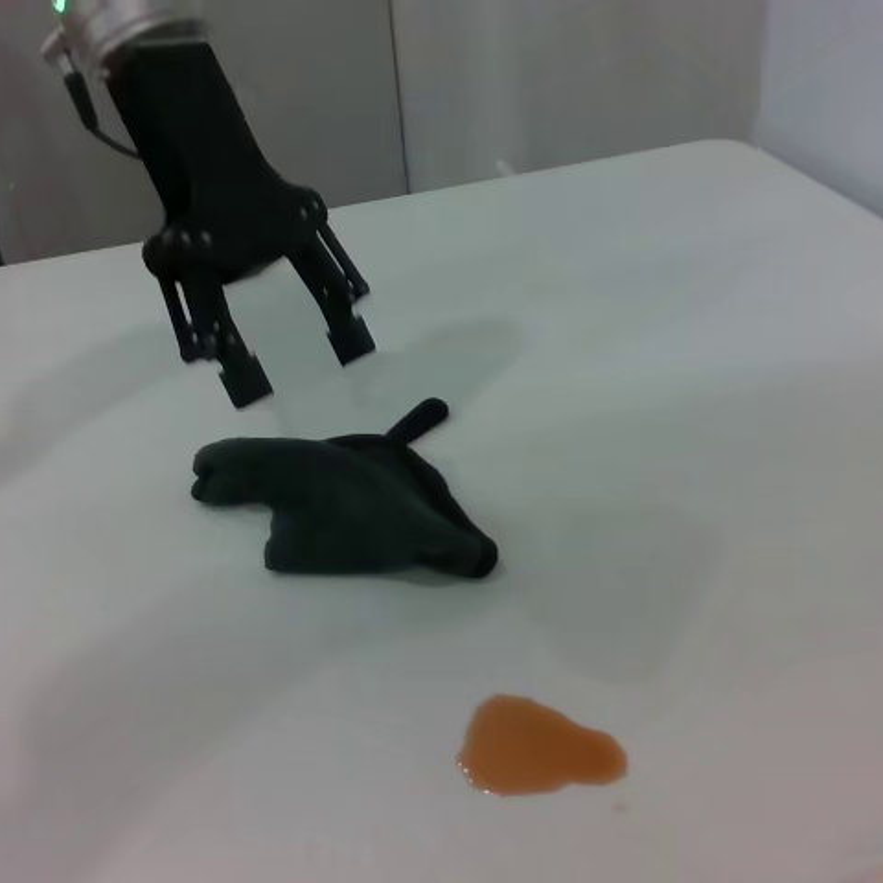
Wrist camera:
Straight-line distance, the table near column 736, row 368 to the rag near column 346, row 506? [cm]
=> 23.7 centimetres
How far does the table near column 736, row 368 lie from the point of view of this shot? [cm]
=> 57.1 centimetres
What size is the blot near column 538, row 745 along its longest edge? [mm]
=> 53 millimetres
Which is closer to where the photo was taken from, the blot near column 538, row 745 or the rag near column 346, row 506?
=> the blot
